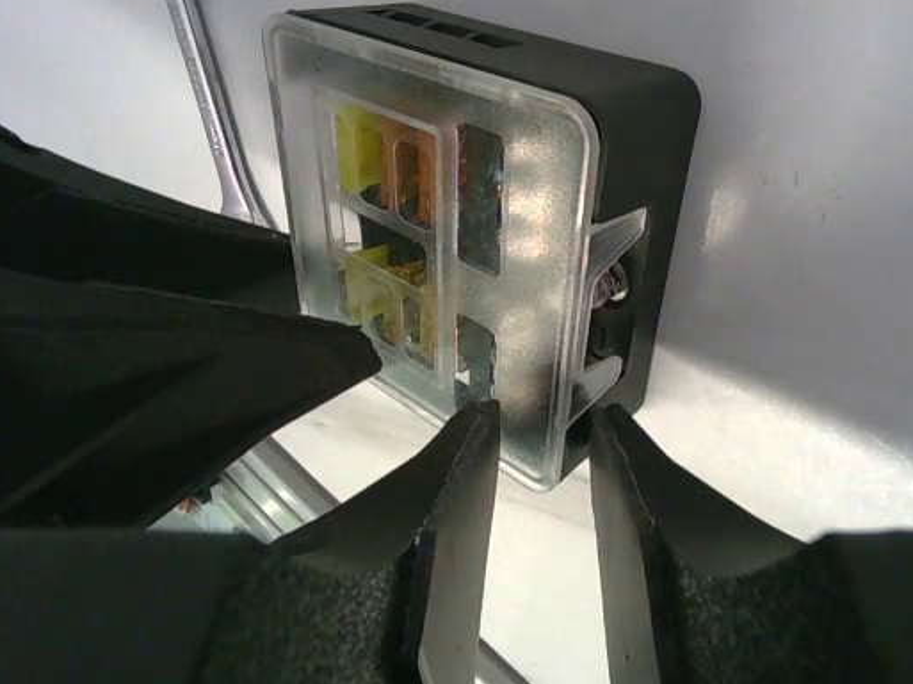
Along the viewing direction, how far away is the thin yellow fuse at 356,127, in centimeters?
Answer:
14.5 centimeters
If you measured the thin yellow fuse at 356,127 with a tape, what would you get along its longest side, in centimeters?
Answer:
1.9 centimeters
